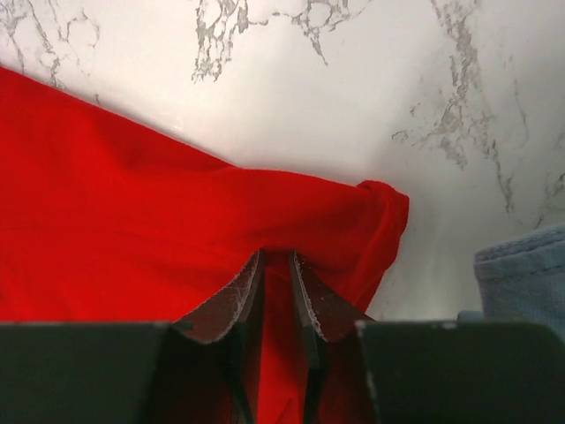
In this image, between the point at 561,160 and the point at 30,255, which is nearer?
the point at 561,160

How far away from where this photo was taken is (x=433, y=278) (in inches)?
6.11

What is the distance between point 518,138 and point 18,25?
218 millimetres

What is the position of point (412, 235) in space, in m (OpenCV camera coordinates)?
(0.058, 0.010, 0.152)

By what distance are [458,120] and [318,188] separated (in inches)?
2.56

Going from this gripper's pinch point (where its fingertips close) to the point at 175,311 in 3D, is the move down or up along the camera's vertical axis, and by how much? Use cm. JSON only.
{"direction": "down", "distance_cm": 2.6}

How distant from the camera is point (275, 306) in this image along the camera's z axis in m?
0.15

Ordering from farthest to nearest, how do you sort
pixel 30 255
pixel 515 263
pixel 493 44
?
1. pixel 30 255
2. pixel 493 44
3. pixel 515 263

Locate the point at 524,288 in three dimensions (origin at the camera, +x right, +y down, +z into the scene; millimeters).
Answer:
(57, 18, 80)

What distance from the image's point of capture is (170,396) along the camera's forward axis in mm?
37

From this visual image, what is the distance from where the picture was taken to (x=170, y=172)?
5.84 inches

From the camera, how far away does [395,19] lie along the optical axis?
0.443ft

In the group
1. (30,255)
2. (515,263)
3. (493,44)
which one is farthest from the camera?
(30,255)

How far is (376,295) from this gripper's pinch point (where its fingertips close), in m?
0.05

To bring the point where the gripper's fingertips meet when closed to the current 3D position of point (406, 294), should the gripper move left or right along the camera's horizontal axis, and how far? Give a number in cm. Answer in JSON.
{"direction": "right", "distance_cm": 6.0}

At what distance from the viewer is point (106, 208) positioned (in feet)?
0.51

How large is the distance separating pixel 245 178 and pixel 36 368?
0.374 ft

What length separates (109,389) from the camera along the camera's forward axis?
0.03 meters

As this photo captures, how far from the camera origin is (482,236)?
149mm

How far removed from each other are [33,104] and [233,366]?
0.15 m

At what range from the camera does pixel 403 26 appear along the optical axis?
13.5cm

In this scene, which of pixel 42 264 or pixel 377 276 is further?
pixel 42 264

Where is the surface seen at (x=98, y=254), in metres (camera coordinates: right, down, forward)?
(-0.086, 0.020, 0.162)

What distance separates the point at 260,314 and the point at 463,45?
0.13 meters

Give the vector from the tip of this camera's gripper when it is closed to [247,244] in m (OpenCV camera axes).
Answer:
(-0.012, -0.007, -0.001)

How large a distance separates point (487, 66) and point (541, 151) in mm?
41

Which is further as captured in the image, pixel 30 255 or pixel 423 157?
pixel 30 255
